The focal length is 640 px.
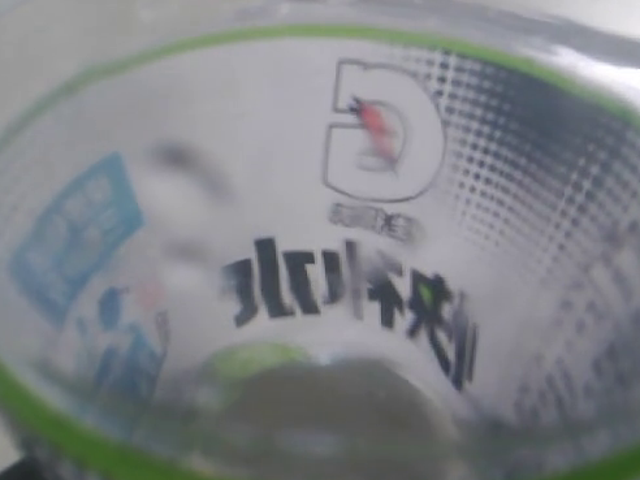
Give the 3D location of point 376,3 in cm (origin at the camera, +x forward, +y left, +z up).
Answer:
(39.3, -3.5, 14.5)

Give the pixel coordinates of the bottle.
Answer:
[325,280]

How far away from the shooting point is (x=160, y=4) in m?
0.42

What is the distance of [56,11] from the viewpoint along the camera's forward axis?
425 mm

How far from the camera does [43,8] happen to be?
16.85 inches

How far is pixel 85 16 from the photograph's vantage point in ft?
1.36

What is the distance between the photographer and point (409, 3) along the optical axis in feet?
1.28

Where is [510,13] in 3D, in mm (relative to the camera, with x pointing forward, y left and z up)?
(368, -109, 130)

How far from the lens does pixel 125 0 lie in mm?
426

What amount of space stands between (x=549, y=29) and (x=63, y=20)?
0.30 m

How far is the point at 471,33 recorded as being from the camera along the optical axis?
358mm

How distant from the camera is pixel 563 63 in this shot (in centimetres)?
33.4
